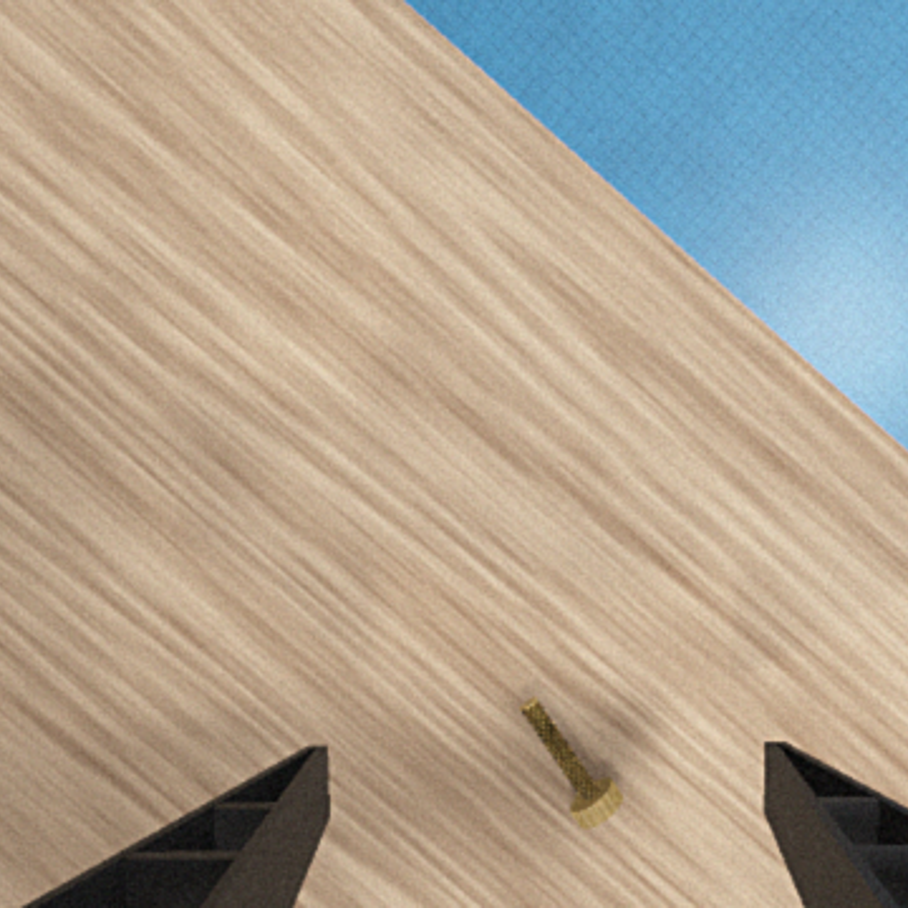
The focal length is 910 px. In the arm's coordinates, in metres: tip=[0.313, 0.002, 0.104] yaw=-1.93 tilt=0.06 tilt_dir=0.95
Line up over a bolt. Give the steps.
Bolt: pixel (588, 790)
Spot straight below the gripper: (556, 699)
Offset right in the image ~ 0.006 m
Offset up in the image ~ -0.015 m
Image right, in the arm's axes = (cos(yaw), sin(yaw)) = (cos(-1.93), sin(-1.93)) = (-0.352, -0.936)
Image up, in the arm's axes = (-sin(yaw), cos(yaw)) = (0.936, -0.352)
Move = offset right * image right + offset up * image up = 0.006 * (-0.352, -0.936) + (-0.015) * (0.936, -0.352) = (-0.016, 0.000) m
Target = tip + move = (0.313, 0.002) + (-0.016, 0.000) = (0.297, 0.002) m
Distance to move = sqrt((-0.016)**2 + 0.000**2) = 0.016 m
Lined up before moving (within 0.02 m)? 0.016 < 0.02, so yes
